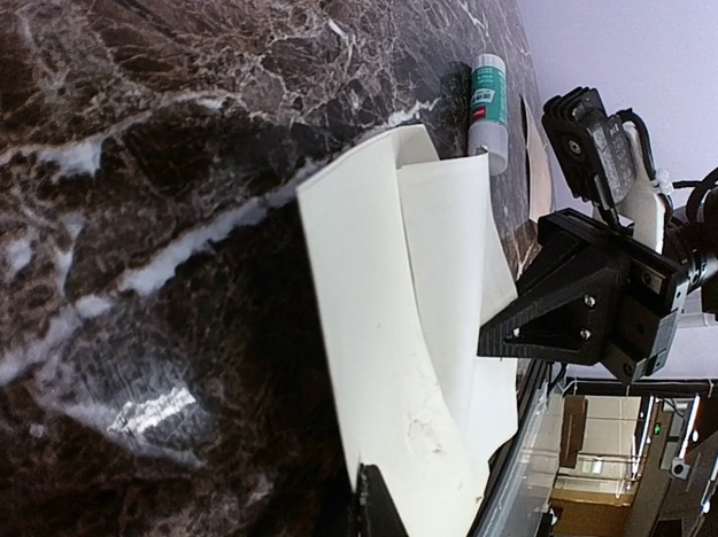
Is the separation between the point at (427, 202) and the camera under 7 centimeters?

no

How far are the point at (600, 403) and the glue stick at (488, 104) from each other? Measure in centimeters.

About 557.9 centimeters apart.

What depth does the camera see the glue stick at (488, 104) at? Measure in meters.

Somewhere near 0.211 meters.

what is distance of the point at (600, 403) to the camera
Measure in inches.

About 173.2 inches.

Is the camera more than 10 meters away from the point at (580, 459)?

no

